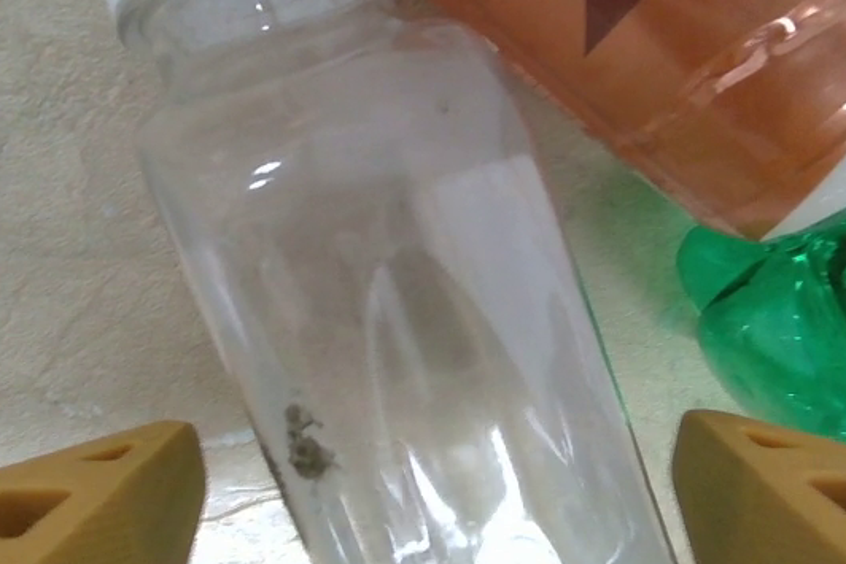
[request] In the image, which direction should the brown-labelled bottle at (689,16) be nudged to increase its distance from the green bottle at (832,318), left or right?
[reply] left
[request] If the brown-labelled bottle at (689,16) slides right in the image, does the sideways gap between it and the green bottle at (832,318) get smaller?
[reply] yes
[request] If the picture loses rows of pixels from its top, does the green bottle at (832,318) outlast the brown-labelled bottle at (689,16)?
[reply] yes
